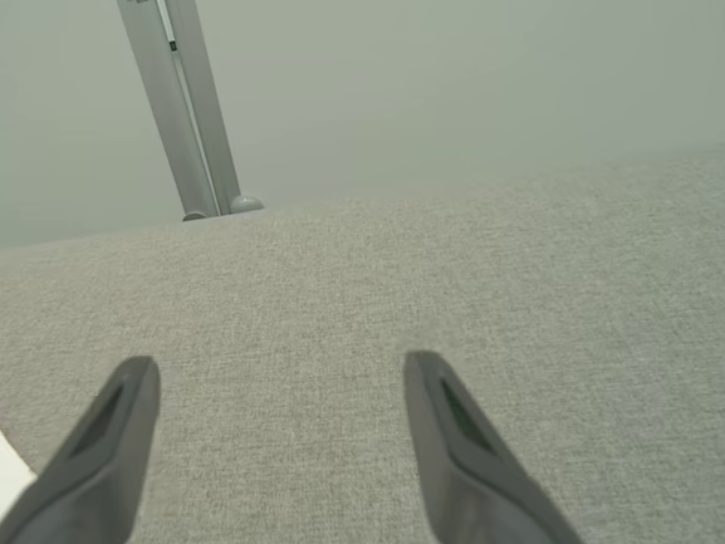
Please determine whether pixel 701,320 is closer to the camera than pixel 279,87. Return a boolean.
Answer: True
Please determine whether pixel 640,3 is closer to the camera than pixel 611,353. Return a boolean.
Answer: False
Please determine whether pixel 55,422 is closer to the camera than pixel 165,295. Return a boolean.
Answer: True
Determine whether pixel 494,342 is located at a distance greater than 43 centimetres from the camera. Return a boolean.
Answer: False
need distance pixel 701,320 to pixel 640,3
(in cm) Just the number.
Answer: 47.8
